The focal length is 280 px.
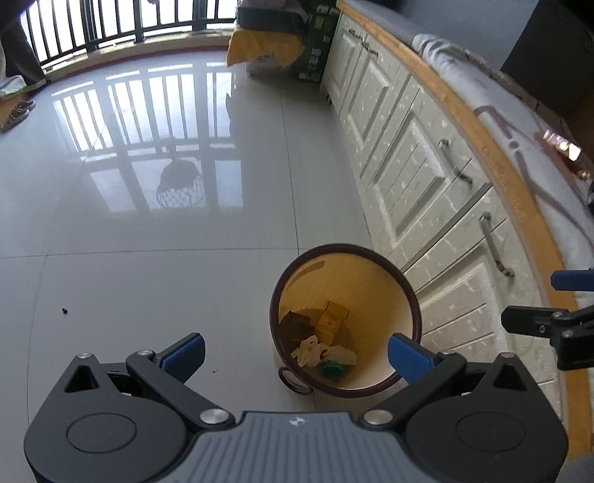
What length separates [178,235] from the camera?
28.17 inches

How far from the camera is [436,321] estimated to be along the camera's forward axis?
0.478 metres

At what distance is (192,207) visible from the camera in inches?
30.00

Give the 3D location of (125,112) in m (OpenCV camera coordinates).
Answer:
(-0.783, -0.725, 0.935)

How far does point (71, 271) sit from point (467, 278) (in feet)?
3.140

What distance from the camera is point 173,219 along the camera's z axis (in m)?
0.734

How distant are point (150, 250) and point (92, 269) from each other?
191mm

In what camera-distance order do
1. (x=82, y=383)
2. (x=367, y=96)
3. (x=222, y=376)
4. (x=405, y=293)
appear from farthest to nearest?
(x=367, y=96), (x=222, y=376), (x=405, y=293), (x=82, y=383)

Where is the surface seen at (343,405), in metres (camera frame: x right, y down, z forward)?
(0.107, 0.312, 0.585)

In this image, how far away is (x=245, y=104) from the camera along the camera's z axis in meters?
1.036

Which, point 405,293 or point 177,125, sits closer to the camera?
point 405,293

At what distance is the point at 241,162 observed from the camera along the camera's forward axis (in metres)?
0.869

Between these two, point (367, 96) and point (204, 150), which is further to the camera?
point (204, 150)

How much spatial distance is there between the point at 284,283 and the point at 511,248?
34.1 cm

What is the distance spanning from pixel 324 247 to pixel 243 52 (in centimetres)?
112.4

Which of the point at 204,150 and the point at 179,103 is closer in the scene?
the point at 204,150

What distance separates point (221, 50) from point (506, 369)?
2.003 m

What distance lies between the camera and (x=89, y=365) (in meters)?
0.074

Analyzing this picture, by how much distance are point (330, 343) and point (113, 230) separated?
0.687 meters

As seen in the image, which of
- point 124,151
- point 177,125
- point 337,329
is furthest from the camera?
point 177,125

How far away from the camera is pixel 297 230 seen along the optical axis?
78.0cm

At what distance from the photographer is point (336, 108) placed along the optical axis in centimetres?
97.6

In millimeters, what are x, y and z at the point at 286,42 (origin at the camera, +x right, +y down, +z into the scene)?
(-50, -1041, 944)
